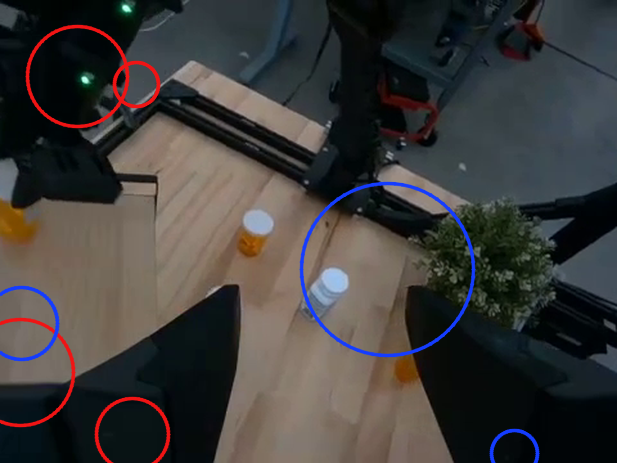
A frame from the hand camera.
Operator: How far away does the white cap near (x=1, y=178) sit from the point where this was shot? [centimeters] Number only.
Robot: 33
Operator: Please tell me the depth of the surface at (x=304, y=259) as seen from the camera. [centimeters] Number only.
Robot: 67
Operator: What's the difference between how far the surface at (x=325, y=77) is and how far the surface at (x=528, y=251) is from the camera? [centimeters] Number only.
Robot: 205
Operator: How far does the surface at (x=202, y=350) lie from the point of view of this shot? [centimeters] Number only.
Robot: 7
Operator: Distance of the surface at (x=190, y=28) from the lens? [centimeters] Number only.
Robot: 248
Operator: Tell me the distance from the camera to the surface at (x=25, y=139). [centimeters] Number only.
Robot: 30
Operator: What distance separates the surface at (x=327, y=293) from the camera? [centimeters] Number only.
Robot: 56
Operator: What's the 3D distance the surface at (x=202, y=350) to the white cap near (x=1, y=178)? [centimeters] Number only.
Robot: 36
